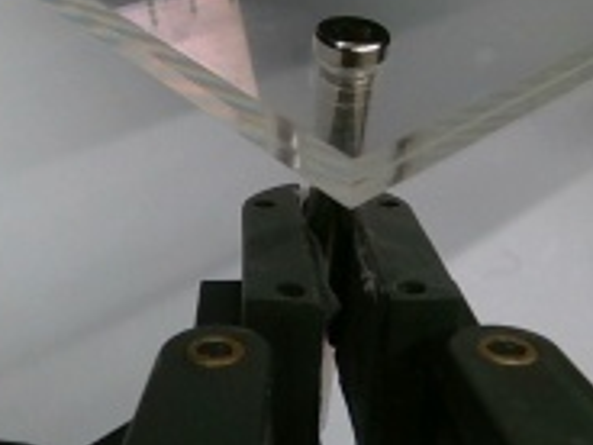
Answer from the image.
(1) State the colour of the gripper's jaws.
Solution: The gripper's jaws are black.
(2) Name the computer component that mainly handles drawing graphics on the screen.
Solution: The GPU (graphics card)
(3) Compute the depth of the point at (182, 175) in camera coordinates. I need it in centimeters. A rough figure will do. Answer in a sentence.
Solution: Measured from the camera, the point at (182, 175) is 21 centimeters away.
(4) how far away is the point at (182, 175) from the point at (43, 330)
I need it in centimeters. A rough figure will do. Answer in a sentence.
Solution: From the point at (43, 330) to the point at (182, 175) it is 6 centimeters.
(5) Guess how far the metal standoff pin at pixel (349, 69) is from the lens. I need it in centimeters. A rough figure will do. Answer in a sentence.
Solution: Measured from the camera, the metal standoff pin at pixel (349, 69) is 9 centimeters away.
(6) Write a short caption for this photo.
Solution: Robot gripper near a clear panel's corner
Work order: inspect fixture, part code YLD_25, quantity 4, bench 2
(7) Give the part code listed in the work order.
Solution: YLD_25
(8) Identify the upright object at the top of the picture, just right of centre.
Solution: It is a shiny metal pin with a wider round cap, like a standoff.
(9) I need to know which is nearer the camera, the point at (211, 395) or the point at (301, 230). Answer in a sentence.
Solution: Of the point at (211, 395) and the point at (301, 230), nearest the camera position is the point at (211, 395).
